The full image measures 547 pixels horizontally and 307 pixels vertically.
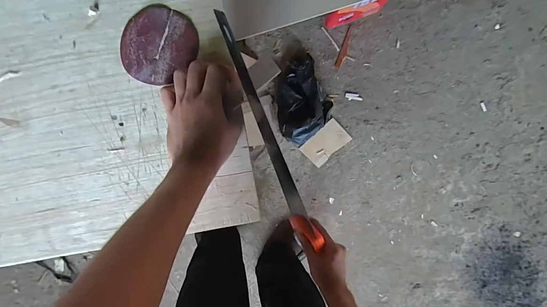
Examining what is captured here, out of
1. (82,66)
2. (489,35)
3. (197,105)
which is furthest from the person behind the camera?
(489,35)

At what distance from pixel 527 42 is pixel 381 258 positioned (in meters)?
0.988

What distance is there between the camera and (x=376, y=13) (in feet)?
3.650

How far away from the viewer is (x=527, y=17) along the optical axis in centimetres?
106.1

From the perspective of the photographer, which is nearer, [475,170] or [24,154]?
[24,154]

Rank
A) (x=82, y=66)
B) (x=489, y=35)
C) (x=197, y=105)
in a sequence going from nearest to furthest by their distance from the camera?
(x=197, y=105) < (x=82, y=66) < (x=489, y=35)

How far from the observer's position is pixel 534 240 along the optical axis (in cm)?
112.3

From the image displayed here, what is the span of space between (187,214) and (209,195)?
9.0cm

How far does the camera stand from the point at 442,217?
1.136 m

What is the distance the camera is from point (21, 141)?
372 millimetres

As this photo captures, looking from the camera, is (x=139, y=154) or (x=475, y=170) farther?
(x=475, y=170)

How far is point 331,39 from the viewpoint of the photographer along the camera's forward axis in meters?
1.119

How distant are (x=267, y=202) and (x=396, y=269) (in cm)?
58.3

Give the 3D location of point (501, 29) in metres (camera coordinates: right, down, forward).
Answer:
(0.858, -0.469, 1.086)

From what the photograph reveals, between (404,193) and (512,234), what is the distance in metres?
0.447

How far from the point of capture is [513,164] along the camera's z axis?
1.098m

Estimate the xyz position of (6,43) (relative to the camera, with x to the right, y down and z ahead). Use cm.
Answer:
(-33.6, -13.9, 36.3)

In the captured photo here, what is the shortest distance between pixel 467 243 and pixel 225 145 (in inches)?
46.87

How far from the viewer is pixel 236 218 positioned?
1.246 ft

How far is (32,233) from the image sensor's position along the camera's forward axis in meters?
0.370

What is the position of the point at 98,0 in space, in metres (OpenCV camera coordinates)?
(-0.220, -0.193, 0.362)

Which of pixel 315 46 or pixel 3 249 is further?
pixel 315 46

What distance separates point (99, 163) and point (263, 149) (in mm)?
786
